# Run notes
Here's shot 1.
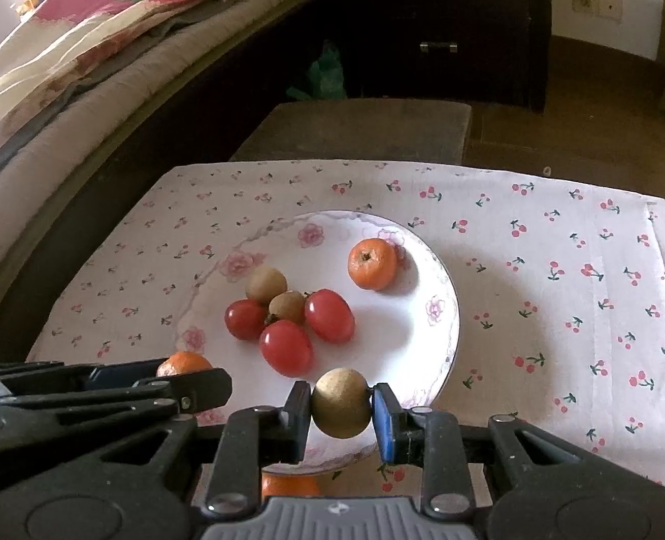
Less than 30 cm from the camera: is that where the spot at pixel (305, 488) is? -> Yes.
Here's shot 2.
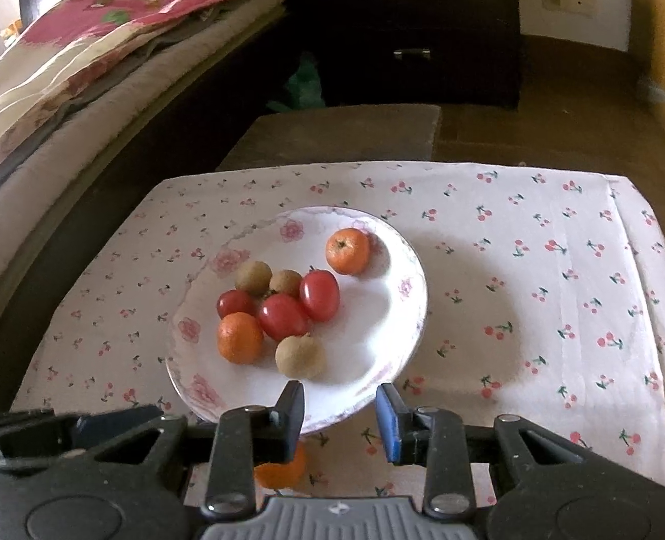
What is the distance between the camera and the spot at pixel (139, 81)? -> The camera is 45.1 cm from the spot at pixel (139, 81).
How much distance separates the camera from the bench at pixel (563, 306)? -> 22.8 cm or so.
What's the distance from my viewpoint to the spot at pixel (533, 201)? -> That's 29.5 cm.
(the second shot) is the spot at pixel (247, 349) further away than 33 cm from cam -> No.
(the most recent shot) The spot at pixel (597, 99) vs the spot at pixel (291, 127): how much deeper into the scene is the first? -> By about 36.2 cm.
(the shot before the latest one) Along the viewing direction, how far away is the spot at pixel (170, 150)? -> Somewhere near 49.6 cm.
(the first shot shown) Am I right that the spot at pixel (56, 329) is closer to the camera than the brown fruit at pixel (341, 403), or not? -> No.
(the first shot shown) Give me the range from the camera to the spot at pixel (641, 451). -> That's 14.5 cm.
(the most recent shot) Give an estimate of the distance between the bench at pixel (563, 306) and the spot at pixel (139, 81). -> They're about 58.1 cm apart.
